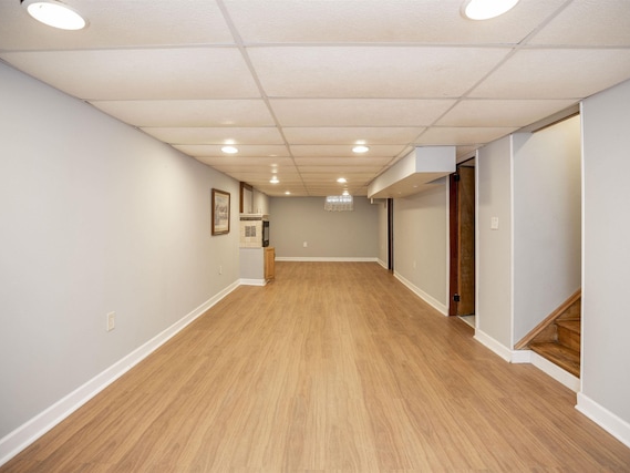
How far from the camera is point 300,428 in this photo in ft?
6.24

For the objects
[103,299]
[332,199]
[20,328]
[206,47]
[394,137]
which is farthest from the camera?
[332,199]

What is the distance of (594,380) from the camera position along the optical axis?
198 cm

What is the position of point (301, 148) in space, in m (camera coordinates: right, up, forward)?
(-0.15, 0.98, 3.43)

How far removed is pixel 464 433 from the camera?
1.83 meters

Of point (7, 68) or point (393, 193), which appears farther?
point (393, 193)

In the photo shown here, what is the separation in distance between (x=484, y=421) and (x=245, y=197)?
19.6ft

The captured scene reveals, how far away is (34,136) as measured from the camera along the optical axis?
6.05ft

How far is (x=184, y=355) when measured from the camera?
9.81ft

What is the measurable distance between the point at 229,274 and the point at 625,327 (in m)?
5.23

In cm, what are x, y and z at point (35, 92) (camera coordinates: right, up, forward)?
(-165, 85, 185)

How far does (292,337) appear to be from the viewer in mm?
3465

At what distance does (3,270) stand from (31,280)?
0.57ft

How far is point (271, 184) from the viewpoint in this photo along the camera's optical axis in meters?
6.76

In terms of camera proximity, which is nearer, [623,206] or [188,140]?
[623,206]

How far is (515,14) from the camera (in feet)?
4.00

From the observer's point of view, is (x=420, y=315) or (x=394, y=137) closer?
(x=394, y=137)

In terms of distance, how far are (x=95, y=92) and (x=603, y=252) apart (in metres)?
3.40

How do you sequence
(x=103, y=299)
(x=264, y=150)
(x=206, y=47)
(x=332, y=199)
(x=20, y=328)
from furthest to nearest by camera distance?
(x=332, y=199)
(x=264, y=150)
(x=103, y=299)
(x=20, y=328)
(x=206, y=47)

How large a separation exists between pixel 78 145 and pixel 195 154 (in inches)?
66.4

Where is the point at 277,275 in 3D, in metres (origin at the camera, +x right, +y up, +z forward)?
(-0.93, -0.97, 7.67)

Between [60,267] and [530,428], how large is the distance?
3153 millimetres

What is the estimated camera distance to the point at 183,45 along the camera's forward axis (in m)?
1.47
